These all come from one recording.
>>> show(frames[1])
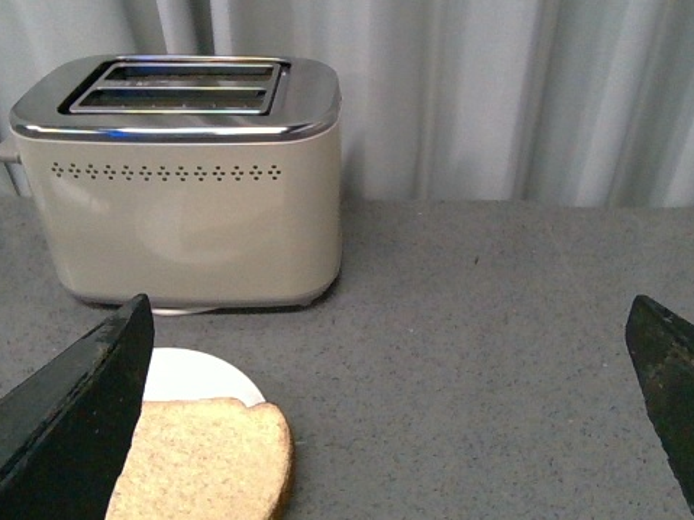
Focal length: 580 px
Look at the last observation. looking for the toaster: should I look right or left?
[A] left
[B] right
A
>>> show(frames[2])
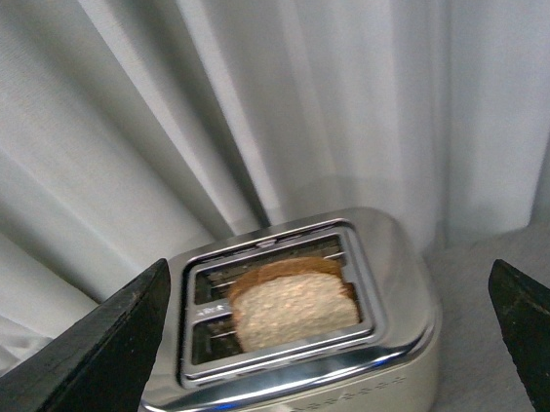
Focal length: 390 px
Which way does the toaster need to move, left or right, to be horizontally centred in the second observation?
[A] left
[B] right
A
